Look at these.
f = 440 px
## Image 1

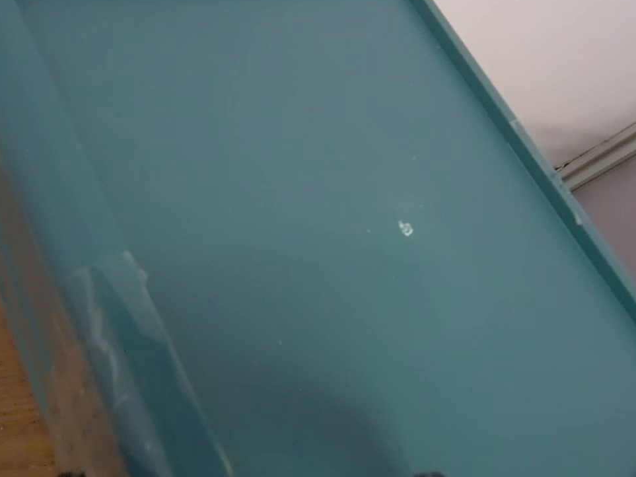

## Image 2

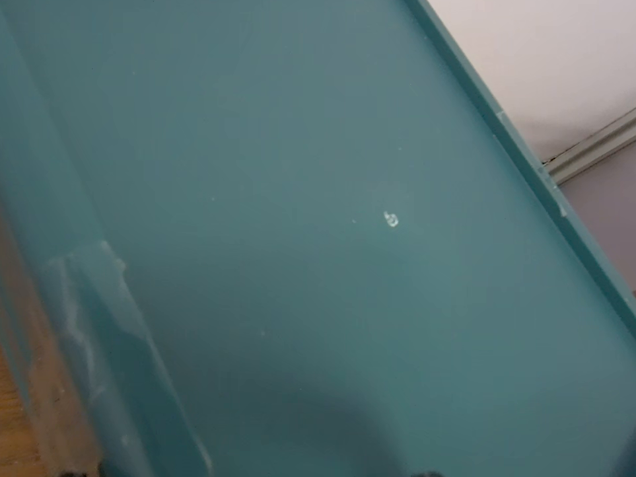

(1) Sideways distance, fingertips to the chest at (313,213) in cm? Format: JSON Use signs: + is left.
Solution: {"left_cm": -1.5}
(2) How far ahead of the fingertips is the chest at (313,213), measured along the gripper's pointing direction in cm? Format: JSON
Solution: {"value_cm": 5.1}
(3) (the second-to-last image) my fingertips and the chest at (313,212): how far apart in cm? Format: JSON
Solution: {"value_cm": 6.2}
